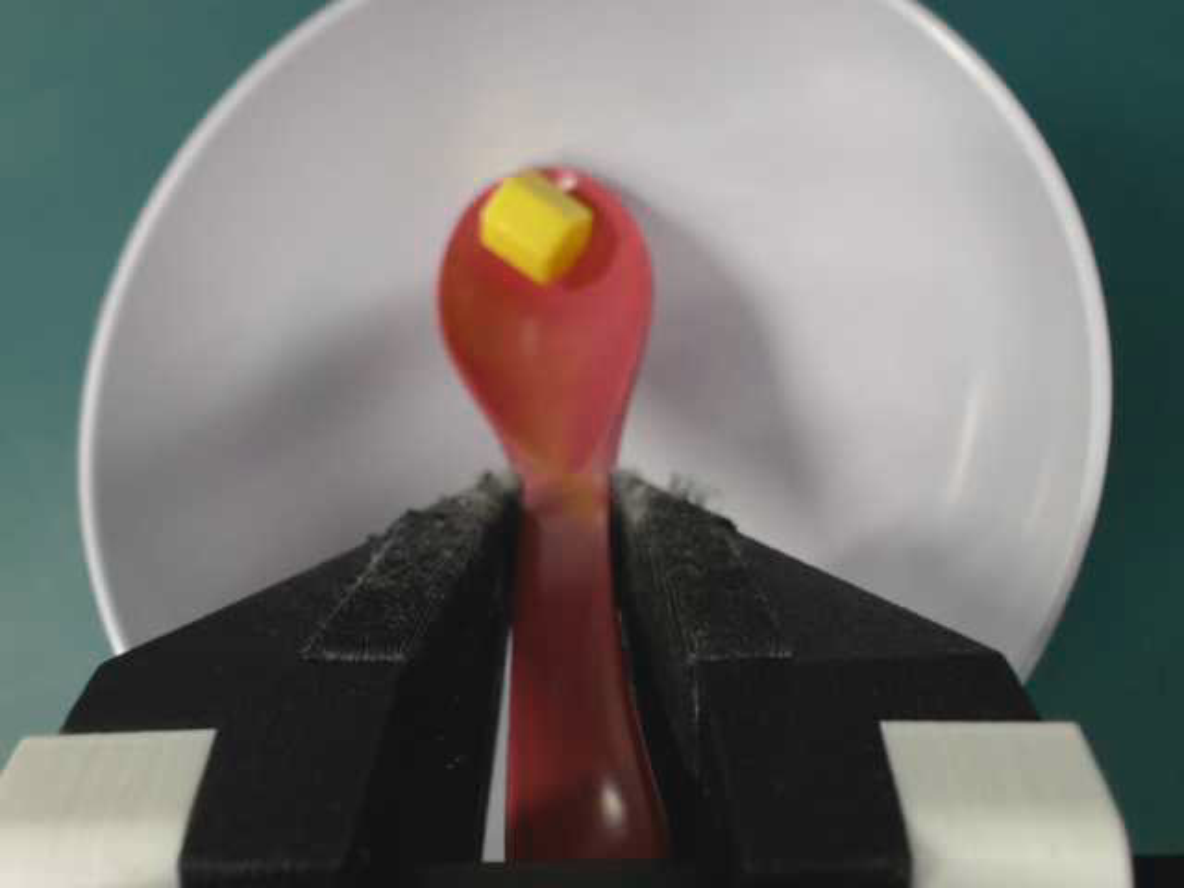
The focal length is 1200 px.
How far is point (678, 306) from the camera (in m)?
0.230
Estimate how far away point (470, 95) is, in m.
0.218
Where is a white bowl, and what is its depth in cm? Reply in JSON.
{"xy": [844, 278], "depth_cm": 20.9}
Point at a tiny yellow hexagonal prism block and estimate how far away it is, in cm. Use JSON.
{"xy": [537, 226], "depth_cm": 20.1}
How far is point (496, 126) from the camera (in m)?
0.222
